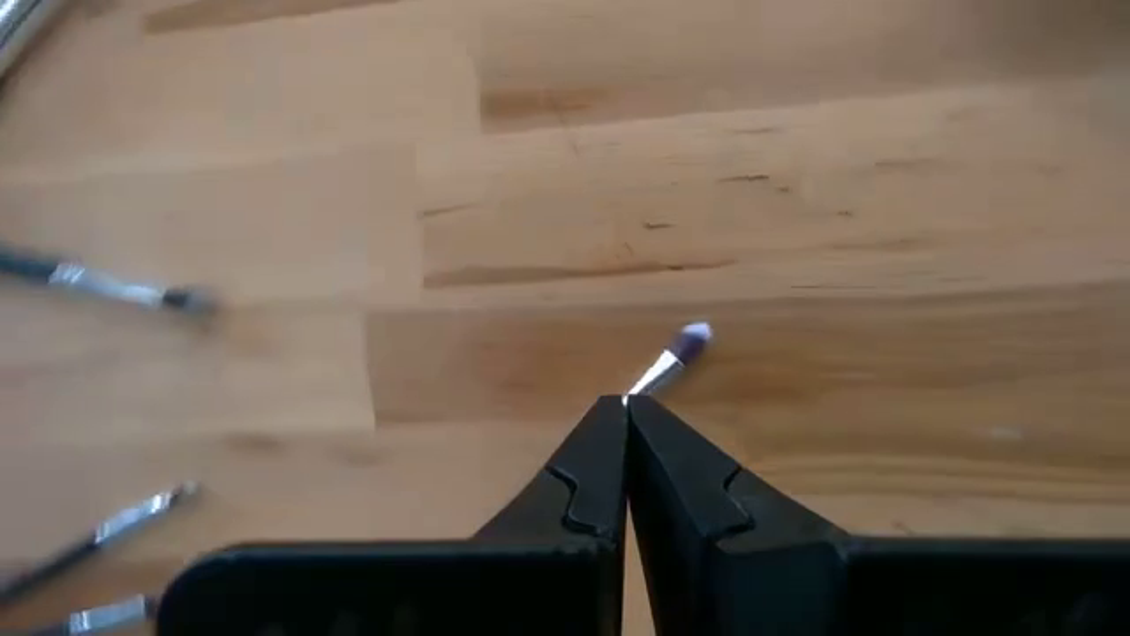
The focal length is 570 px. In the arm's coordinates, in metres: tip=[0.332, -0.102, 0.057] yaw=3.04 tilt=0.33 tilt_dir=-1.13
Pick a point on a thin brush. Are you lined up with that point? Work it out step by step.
Thin brush: at (680, 354)
Going straight down, the gripper lands at: (648, 359)
Error right in the picture ≈ 0.010 m
Error up in the picture ≈ 0.001 m
Picture right, in the arm's axes = (cos(yaw), sin(yaw)) = (cos(3.04), sin(3.04)) = (-0.995, 0.101)
Picture up, in the arm's axes = (-sin(yaw), cos(yaw)) = (-0.101, -0.995)
Move = error right * picture right + error up * picture up = 0.010 * (-0.995, 0.101) + 0.001 * (-0.101, -0.995) = (-0.010, 0.000) m
Target = tip + move = (0.332, -0.102) + (-0.010, 0.000) = (0.322, -0.102) m
Length of the move = sqrt((-0.010)^2 + 0.000^2) = 0.010 m
Lined up (within 0.02 m)? 0.010 < 0.02, so yes
